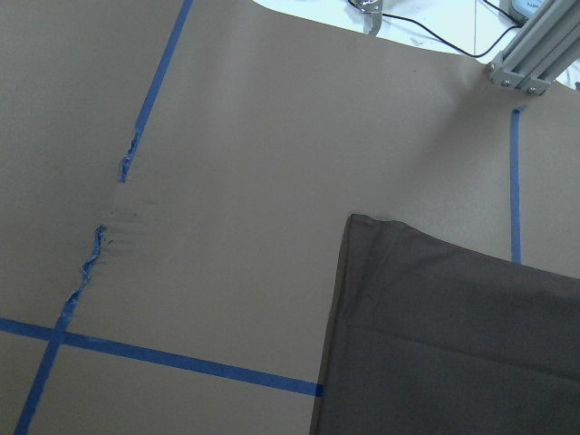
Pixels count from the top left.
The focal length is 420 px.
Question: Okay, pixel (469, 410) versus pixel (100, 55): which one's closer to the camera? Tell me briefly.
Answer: It looks like pixel (469, 410) is nearer.

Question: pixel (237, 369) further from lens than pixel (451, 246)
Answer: no

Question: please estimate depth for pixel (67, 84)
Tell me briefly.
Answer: 42.6cm, roughly.

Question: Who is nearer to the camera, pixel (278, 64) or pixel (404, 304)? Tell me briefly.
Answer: Pixel (404, 304) is closer.

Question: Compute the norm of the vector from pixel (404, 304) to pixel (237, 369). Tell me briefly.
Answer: Roughly 16.1cm in a straight line.

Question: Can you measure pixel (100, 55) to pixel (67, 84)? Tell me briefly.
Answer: It comes to 4.7cm.

